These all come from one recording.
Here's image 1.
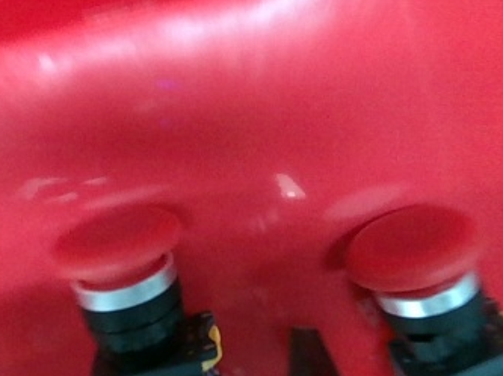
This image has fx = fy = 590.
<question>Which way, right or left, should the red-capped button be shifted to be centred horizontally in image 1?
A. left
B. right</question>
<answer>A.</answer>
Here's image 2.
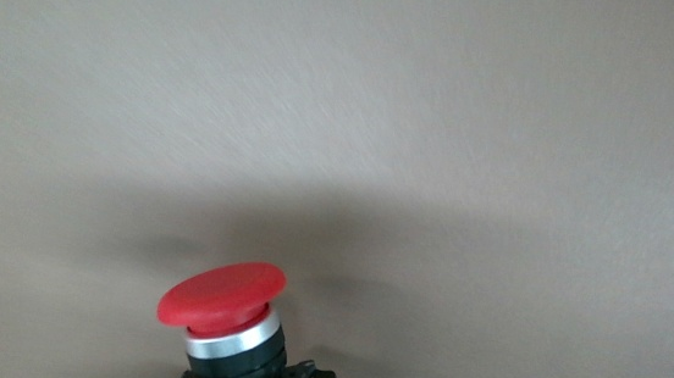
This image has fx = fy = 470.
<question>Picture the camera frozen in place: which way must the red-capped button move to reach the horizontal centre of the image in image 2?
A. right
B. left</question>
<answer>A.</answer>
